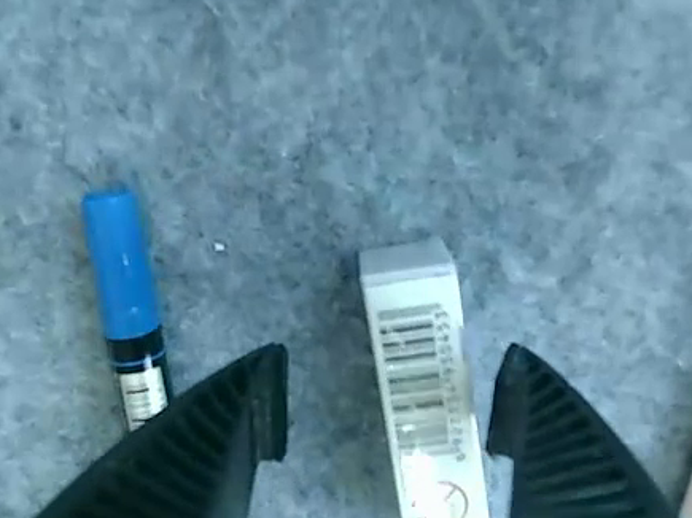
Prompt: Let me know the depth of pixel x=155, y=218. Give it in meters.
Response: 0.129 m

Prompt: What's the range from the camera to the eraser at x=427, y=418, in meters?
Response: 0.124 m

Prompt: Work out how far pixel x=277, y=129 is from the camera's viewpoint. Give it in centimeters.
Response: 12.4 cm

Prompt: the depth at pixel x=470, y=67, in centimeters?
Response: 12.2 cm

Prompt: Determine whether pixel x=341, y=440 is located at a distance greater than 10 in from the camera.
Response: No

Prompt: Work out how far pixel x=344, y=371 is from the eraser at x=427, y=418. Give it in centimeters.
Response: 2.1 cm

